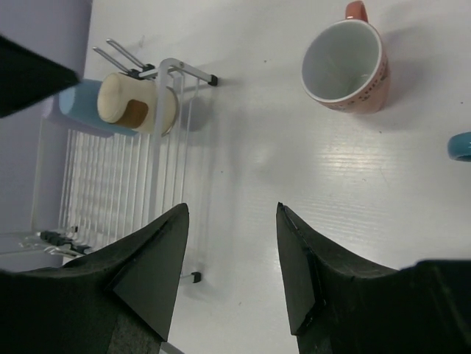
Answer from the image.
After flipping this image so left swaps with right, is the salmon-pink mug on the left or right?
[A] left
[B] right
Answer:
[A]
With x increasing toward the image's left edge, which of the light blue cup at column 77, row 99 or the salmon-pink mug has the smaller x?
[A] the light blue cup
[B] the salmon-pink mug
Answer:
[B]
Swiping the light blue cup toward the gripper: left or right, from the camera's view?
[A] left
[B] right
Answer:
[B]
